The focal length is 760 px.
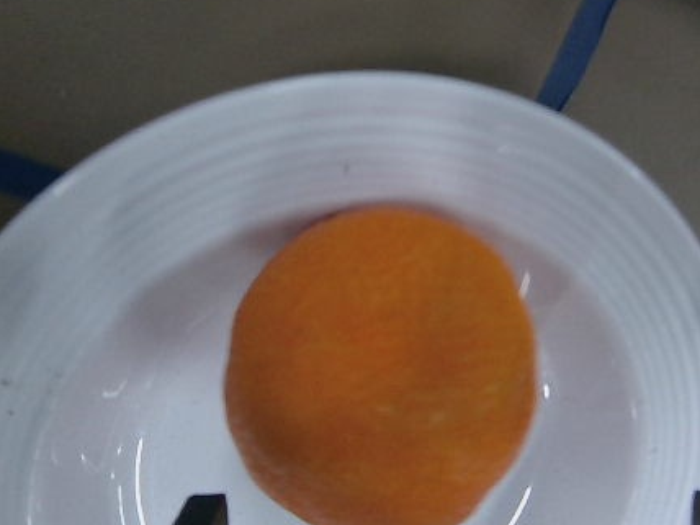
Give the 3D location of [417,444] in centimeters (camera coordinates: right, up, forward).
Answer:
(1.6, -4.2, 17.6)

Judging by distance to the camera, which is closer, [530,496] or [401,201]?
[401,201]

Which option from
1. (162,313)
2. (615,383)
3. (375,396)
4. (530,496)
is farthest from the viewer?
(530,496)

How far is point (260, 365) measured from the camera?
180 millimetres

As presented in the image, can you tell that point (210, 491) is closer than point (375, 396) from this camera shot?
No

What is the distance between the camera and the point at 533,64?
8.26 inches

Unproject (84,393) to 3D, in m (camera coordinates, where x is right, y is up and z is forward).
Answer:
(-0.066, -0.033, 0.195)

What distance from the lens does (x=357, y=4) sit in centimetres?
19.6

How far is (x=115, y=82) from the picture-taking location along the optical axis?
0.192 m

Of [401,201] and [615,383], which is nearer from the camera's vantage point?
[401,201]

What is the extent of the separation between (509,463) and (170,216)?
0.106 m

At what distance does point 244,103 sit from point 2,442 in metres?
0.101

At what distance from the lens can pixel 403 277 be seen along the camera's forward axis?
0.180 m

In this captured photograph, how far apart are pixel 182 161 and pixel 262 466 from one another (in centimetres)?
7.5

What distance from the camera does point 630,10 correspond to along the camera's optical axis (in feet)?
0.689

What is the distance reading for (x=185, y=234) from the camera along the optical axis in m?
0.183

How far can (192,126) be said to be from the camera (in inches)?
6.74

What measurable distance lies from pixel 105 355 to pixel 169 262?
0.097ft

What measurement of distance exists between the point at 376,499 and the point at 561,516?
0.089m

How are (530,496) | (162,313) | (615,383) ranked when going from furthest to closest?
(530,496)
(615,383)
(162,313)

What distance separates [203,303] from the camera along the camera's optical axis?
199 millimetres

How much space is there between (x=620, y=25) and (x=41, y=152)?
0.161 metres

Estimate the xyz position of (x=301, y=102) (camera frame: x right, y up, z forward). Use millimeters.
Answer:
(-11, 37, 174)
